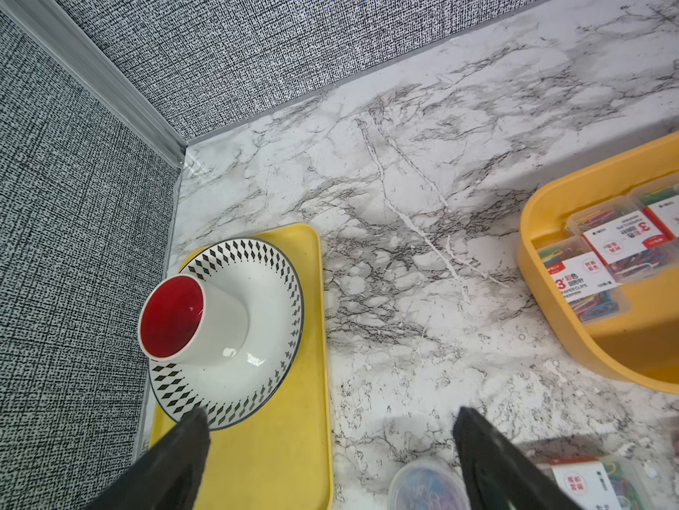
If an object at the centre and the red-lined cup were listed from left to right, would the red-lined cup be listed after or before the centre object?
before
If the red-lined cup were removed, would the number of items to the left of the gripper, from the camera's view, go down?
yes
